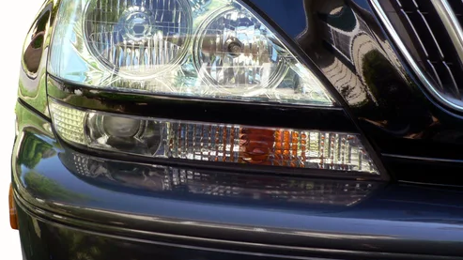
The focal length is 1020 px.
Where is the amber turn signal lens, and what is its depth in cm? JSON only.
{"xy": [12, 209], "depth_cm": 201.3}
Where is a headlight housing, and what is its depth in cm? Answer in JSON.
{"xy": [183, 67], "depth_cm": 183.2}
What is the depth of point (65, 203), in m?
1.759
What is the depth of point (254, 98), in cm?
180.1
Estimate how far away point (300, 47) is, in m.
1.785
